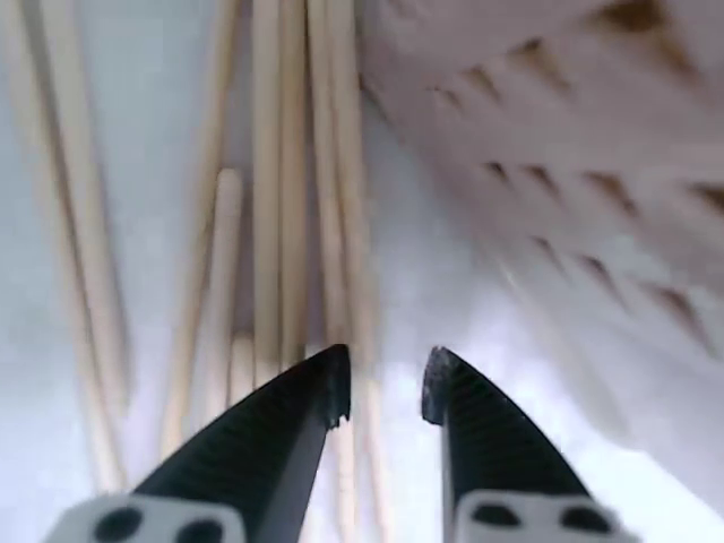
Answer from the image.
Input: Please tell me whether the loose wooden chopsticks at (282, 204) or point (148, 362) is farther from the camera.
Output: point (148, 362)
Input: I'd like the distance from the camera to point (449, 213). (in millimeters) Roughly is fine. Just the number.
Output: 155
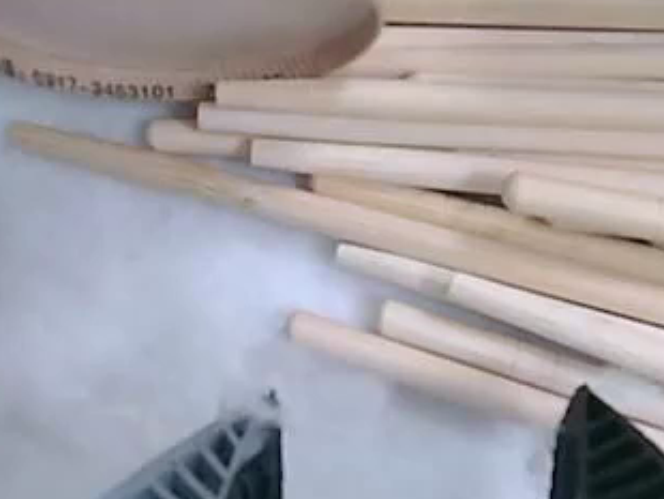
Input: I'd like the distance from the camera to the bare white counter at (140, 320). (in millimeters) Roughly is fine. Just the number.
Output: 162
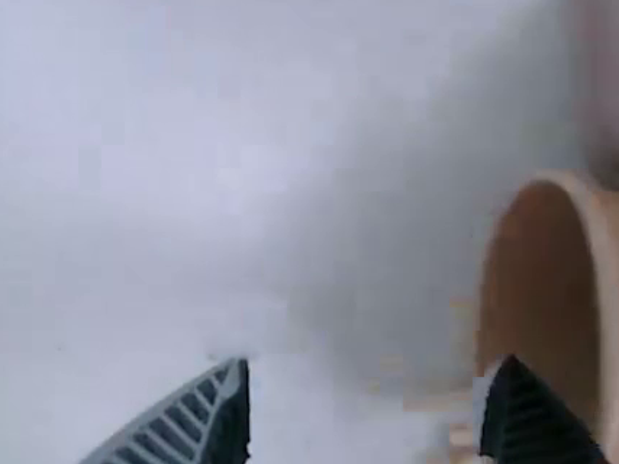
Input: I'd like the distance from the camera to point (93, 348). (in millimeters) Roughly is fine. Just the number.
Output: 199
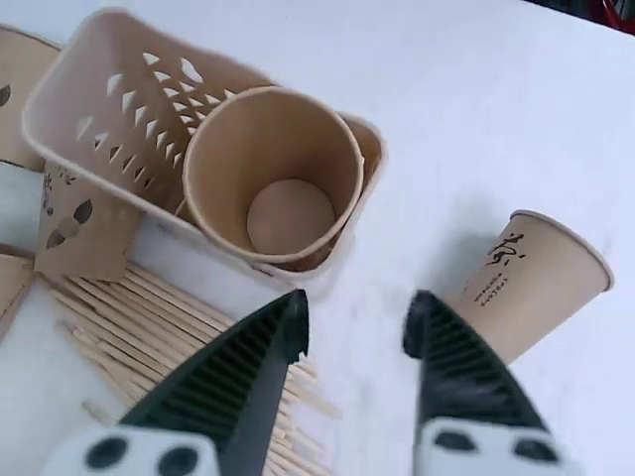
Input: I'd like the distance from the camera to the beige perforated basket at (109, 108). (in millimeters) Roughly is fine. Just the number.
Output: 234
